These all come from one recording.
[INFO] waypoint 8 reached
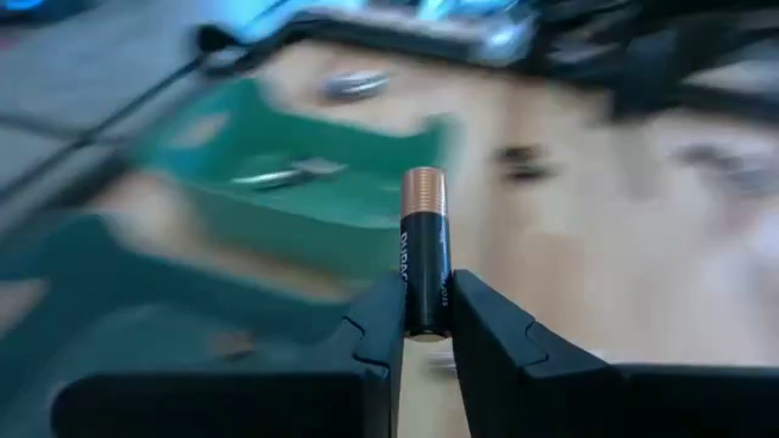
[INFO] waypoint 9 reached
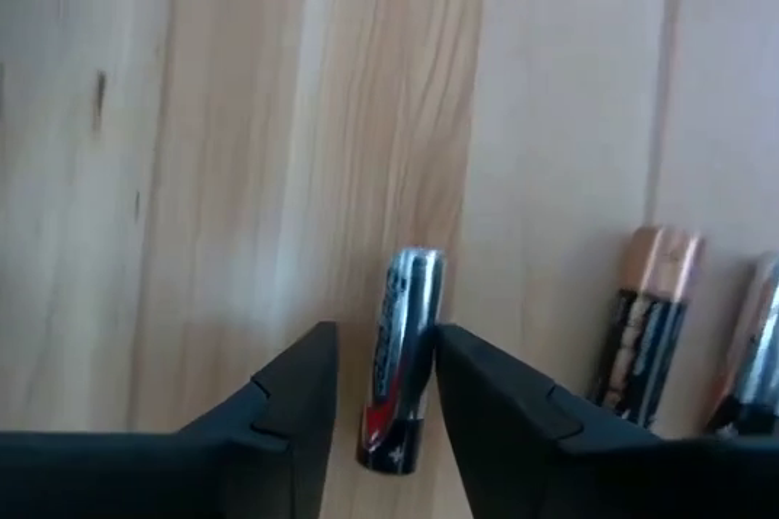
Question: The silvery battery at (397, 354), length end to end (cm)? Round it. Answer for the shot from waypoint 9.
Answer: about 5 centimeters

